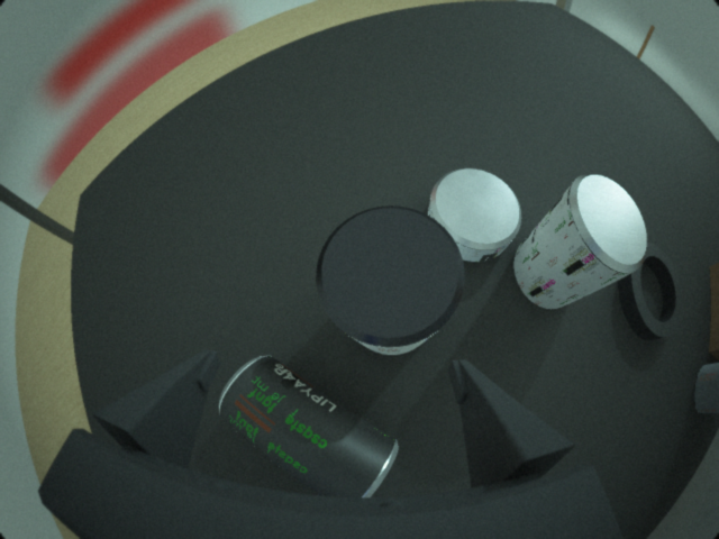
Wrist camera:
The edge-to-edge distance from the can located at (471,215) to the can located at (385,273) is 1.4 in.
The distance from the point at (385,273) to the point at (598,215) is 5.5 in.
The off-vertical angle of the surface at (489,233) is 90 degrees.
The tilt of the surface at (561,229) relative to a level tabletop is 90 degrees.
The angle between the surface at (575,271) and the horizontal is 90 degrees.
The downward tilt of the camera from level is 69 degrees.
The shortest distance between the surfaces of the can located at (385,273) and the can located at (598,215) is 3.2 in.
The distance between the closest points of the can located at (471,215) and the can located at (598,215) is 0.4 in.
